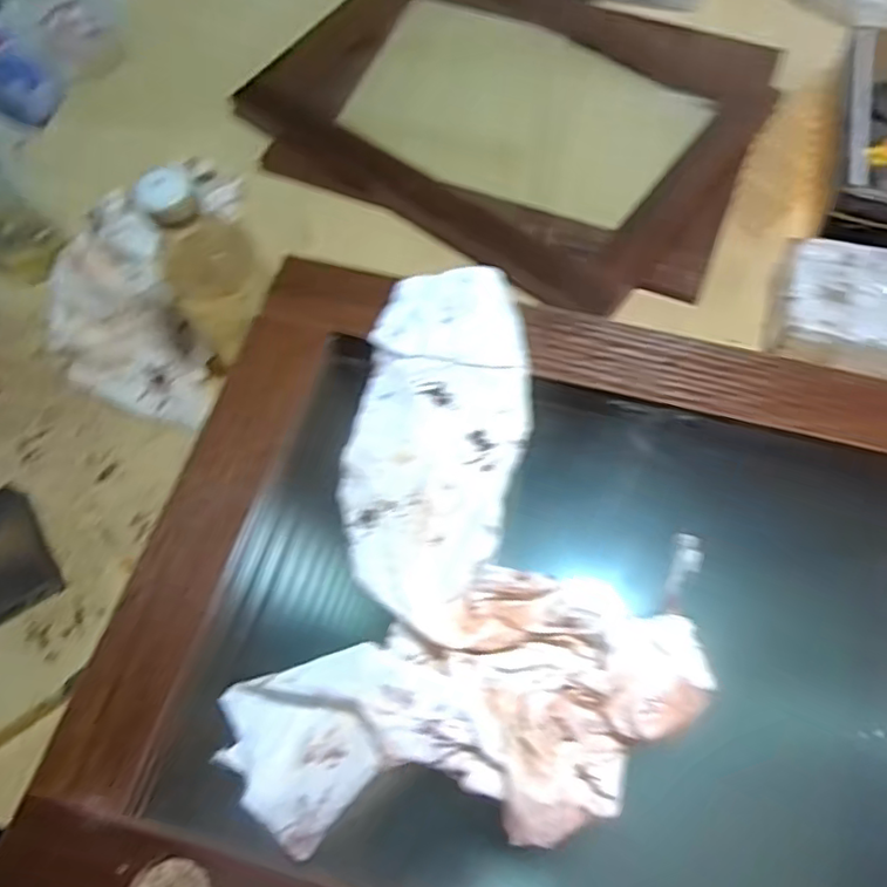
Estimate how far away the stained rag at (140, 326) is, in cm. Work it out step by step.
Edges: (95, 209), (196, 429)
Physical size ≈ 21.5 cm
Apparent size = √((196 − 95)² + (429 − 209)²) = 242 px
Focal length ≈ 720 px
Depth = focal length × physical size ÷ apparent size = 720 × 21.5 ÷ 242 = 64.0 cm
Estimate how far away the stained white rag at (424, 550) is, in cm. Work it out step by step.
Edges: (506, 280), (506, 832)
Physical size ≈ 25.6 cm
Apparent size = 832 − 280 = 552 px
Depth = focal length × physical size ÷ apparent size = 720 × 25.6 ÷ 552 = 33.4 cm
